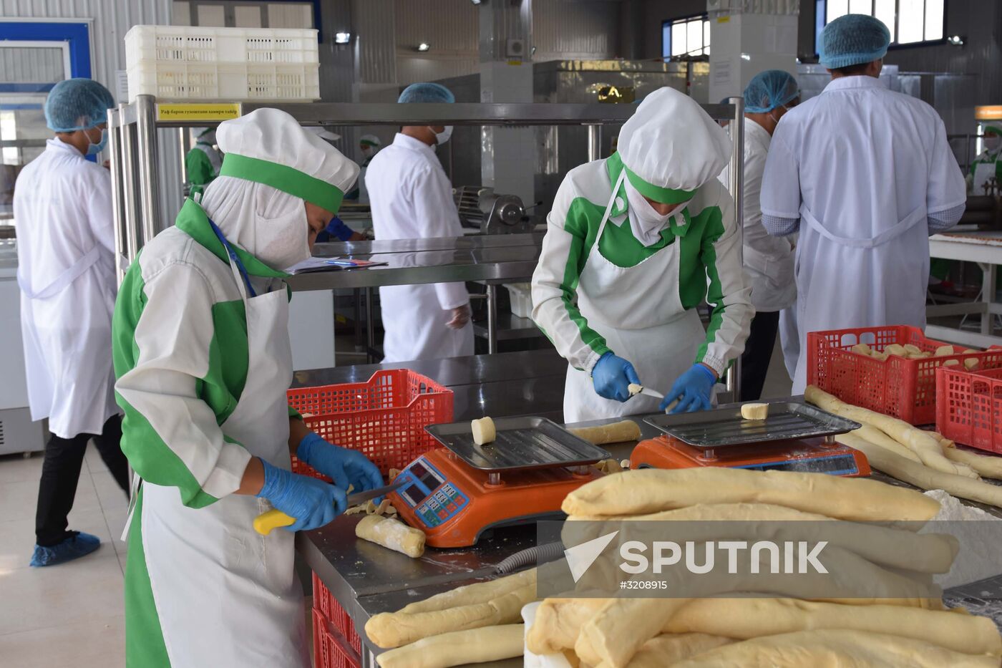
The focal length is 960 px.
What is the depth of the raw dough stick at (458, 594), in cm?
138.2
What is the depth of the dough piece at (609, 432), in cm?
215.8
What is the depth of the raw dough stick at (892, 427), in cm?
203.9
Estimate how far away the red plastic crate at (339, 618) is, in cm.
165.9
